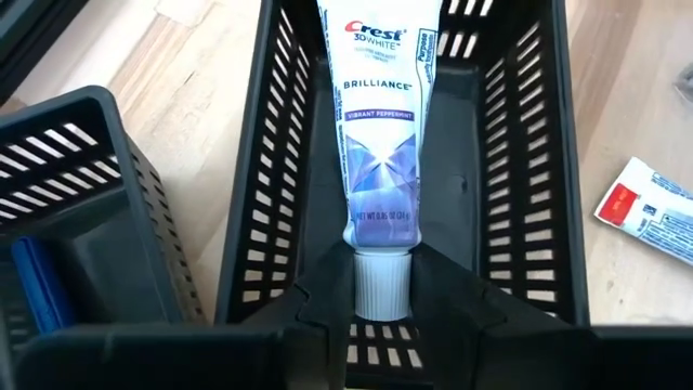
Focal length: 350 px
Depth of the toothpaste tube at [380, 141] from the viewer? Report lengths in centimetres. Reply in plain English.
I'd estimate 9.0 centimetres.

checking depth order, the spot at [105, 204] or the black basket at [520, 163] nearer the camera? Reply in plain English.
the black basket at [520, 163]

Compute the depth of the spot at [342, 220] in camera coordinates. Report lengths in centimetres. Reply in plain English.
It's 16.5 centimetres away.

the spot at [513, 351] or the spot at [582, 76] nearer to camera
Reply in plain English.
The spot at [513, 351] is nearer the lens.

